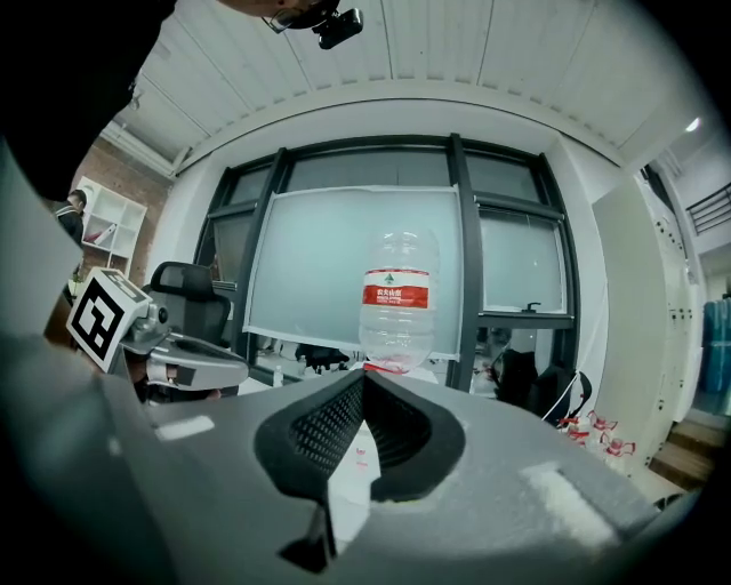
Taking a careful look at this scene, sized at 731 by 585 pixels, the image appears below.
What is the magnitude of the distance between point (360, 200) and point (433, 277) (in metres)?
1.008

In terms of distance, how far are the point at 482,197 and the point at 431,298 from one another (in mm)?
1028

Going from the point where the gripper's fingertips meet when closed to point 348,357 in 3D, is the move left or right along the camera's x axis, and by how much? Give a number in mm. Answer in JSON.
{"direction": "left", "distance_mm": 114}

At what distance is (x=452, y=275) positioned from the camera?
3.419 feet

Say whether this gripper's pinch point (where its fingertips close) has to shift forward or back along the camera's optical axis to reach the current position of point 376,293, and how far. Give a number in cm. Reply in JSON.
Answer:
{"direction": "forward", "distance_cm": 35.4}

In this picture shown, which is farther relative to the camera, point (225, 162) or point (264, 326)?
point (225, 162)

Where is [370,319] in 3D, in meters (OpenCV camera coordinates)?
(0.011, 0.088, 0.483)

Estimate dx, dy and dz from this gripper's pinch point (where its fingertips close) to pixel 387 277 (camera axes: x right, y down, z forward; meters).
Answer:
(0.062, -0.082, 0.342)

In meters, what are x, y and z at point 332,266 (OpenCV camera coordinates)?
(-0.234, -0.150, 1.186)

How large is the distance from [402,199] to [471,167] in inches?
29.07

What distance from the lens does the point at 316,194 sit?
4.259 feet

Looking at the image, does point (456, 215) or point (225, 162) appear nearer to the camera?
point (456, 215)

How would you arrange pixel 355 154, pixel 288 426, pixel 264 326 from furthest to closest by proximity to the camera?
pixel 355 154 > pixel 264 326 > pixel 288 426

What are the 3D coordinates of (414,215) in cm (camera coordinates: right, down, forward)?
(33.0, -50.8, 113.1)

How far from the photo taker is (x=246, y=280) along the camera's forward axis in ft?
4.124

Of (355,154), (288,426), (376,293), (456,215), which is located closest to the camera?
(288,426)

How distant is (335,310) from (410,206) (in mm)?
899

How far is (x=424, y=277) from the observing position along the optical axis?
442mm

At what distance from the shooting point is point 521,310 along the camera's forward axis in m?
0.895

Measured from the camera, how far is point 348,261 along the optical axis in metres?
1.171

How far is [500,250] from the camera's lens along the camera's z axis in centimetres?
99.0

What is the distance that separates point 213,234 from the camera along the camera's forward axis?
4.916 ft

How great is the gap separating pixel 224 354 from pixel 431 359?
109.4cm

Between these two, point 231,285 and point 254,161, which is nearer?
point 231,285

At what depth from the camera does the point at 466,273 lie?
0.956 meters

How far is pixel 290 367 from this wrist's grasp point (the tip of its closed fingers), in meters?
1.407

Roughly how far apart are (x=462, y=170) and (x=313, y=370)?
184.8 centimetres
